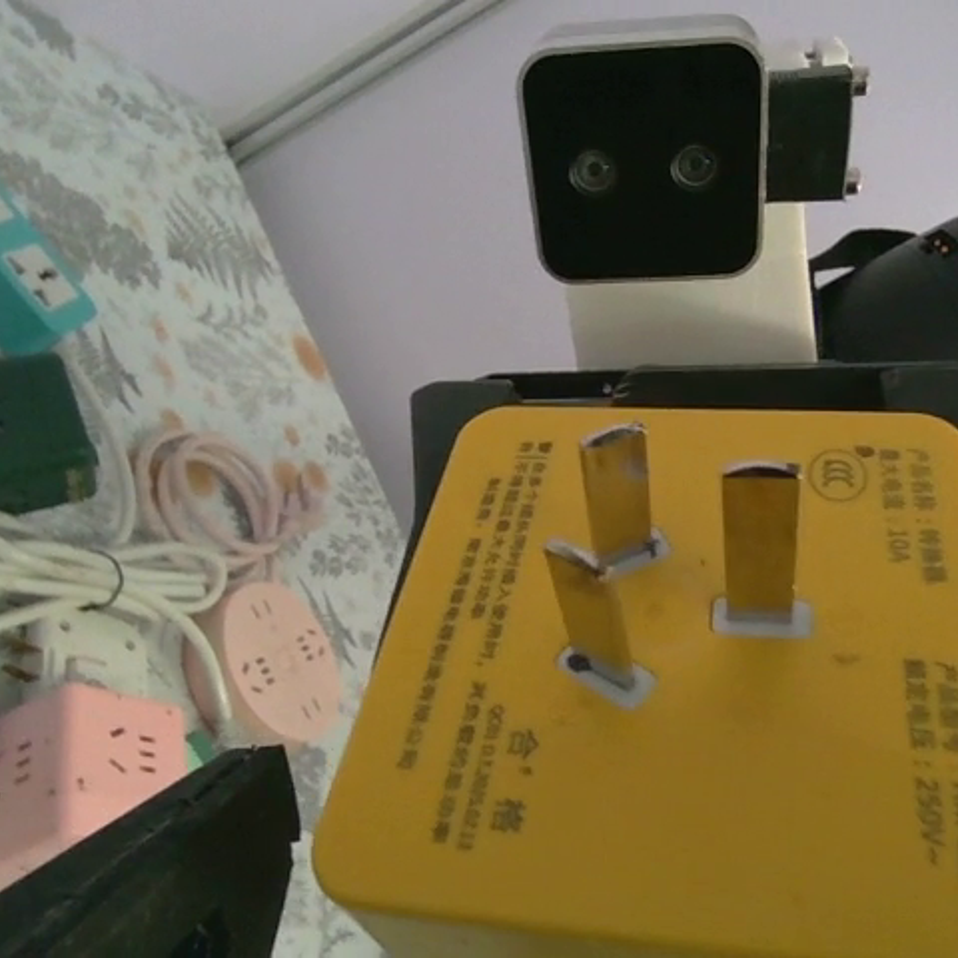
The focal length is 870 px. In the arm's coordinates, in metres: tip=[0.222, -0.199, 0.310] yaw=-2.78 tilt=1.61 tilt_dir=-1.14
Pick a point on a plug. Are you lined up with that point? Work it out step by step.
Plug: at (82, 753)
Going straight down, the gripper lands: left of the picture
Error right in the picture ≈ 0.030 m
Error up in the picture ≈ 0.186 m
Picture right, in the arm's axes = (cos(yaw), sin(yaw)) = (cos(-2.78), sin(-2.78)) = (-0.935, -0.354)
Picture up, in the arm's axes = (-sin(yaw), cos(yaw)) = (0.354, -0.935)
Move = error right × picture right + error up × picture up = 0.030 × (-0.935, -0.354) + 0.186 × (0.354, -0.935) = (0.038, -0.185) m
Goal = tip + move = (0.222, -0.199) + (0.038, -0.185) = (0.260, -0.384) m
Distance to move = √(0.038² + (-0.185)²) = 0.189 m
Lined up (within 0.02 m)? 0.189 ≥ 0.02, so no
